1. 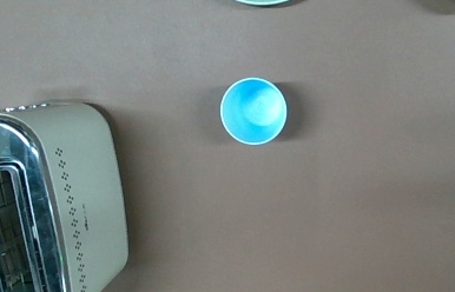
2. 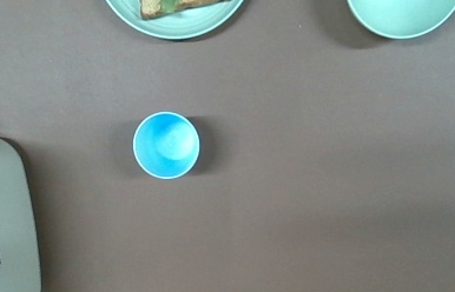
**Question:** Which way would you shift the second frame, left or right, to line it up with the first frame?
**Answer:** Right.

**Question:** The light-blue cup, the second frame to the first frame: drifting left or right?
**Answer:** Right.

